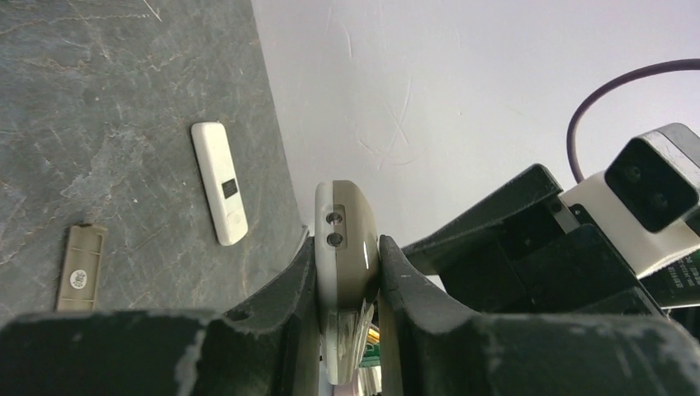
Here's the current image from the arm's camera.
How far is pixel column 130, row 266 from me, looking through this camera in mm? Roughly is fine.
Answer:
254
What depth does the camera see pixel column 246, row 260 at in mm? Roughly is fine.
Answer:
456
How far does pixel column 182, row 176 sit from pixel column 377, row 194 in mm? Roughly is fine.
Answer:
497
